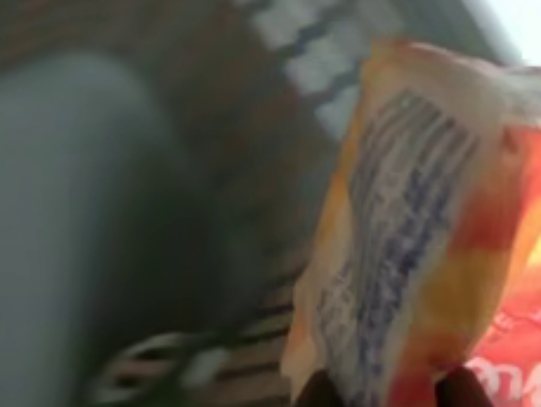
How far is the point at <230, 88> to the point at <109, 140>? Measure in m. Somewhere around 0.097 m.
How far is the point at <263, 252> from me, looking through this camera? Measure in m. It's roughly 0.559 m from the lens.
Does the point at <180, 13> fall at a range of less than 0.82 m from the camera? True or false? True
Say the depth of the point at <525, 119>. Measure in m. Somewhere near 0.080 m.
the point at <277, 102> further than 0.2 m from cam
True or false? True
Give me the depth of the point at <109, 140>. Measure in m. That's 0.552 m.
